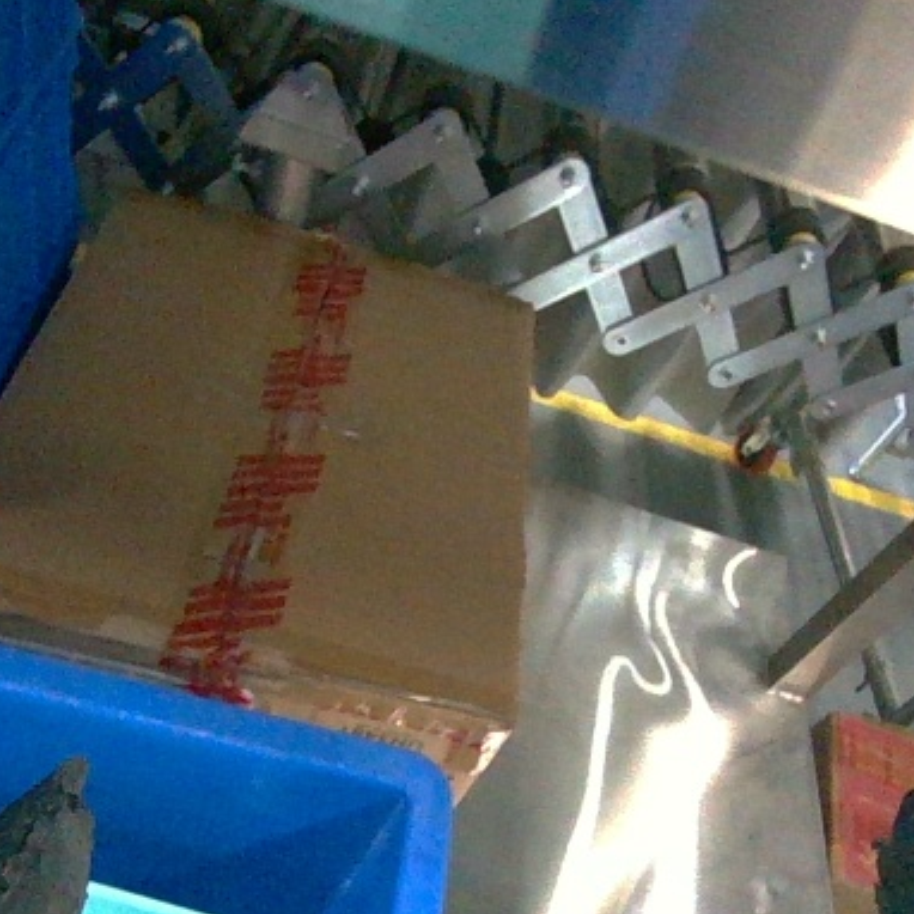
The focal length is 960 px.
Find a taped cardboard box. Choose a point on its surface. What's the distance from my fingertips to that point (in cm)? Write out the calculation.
Where the fingertips would meet: pixel (486, 803), depth ≈ 10.1 cm
Taped cardboard box: pixel (245, 479), depth ≈ 65.2 cm
Forward = object depth - fingertip depth = 65.2 - 10.1 = 55.1 cm
Right of the fingertips ≈ -11.5 cm
Down from the fingertips ≈ -9.6 cm
Straight-line distance = sqrt(forward^2 + right^2 + down^2) = sqrt(55.1^2 + (-11.5)^2 + (-9.6)^2) = 57.1 cm
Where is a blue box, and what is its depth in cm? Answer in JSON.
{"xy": [302, 833], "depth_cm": 38.3}
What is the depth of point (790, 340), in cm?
91.3
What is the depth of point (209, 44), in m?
0.803
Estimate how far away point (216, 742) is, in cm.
34.5
